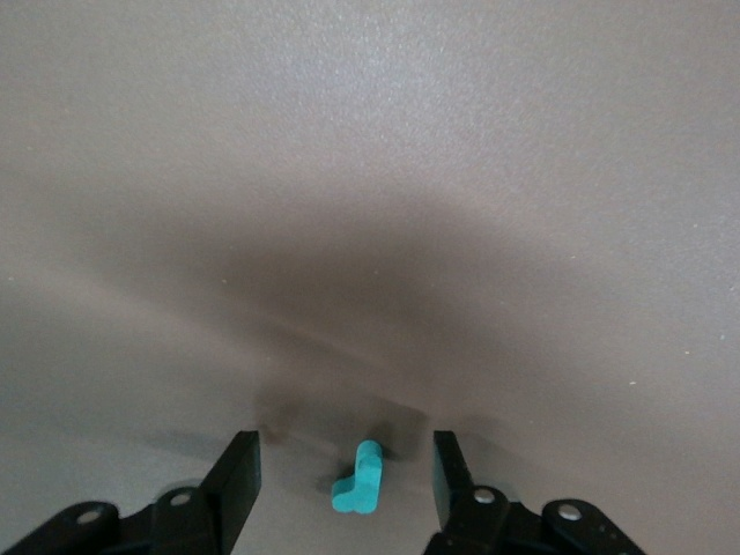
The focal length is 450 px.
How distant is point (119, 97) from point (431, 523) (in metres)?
0.180

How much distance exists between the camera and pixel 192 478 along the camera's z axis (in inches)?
6.42

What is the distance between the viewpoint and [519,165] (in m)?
0.136

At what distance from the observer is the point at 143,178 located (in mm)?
135

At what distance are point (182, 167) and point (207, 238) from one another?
2.3 centimetres

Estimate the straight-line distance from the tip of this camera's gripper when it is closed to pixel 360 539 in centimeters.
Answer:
3.8

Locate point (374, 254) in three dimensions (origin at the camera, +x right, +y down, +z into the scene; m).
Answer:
(0.000, -0.009, 0.143)

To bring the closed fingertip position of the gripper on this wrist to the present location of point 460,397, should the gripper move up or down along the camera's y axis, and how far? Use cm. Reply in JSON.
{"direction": "up", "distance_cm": 2.2}

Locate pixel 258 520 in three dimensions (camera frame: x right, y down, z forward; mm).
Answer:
(-44, 90, 169)

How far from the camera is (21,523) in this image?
16.7cm

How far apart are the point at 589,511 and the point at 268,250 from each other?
0.111 meters

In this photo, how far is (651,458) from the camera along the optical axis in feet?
0.541

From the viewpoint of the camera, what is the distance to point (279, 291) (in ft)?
0.476

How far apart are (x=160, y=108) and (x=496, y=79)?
0.098 meters

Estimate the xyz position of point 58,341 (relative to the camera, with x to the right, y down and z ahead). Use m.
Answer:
(-0.105, 0.020, 0.148)

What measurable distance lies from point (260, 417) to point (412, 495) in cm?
6.4

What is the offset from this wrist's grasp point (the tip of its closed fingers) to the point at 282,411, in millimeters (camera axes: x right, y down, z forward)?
(-21, -17, -8)

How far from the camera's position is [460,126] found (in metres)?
0.133

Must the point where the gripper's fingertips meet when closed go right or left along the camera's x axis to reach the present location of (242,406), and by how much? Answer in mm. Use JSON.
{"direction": "left", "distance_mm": 35}

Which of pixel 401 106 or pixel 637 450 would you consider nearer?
pixel 401 106

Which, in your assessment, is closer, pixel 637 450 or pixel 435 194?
pixel 435 194

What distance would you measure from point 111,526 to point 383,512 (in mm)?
97

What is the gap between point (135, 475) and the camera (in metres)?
0.162

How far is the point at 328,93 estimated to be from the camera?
0.425ft
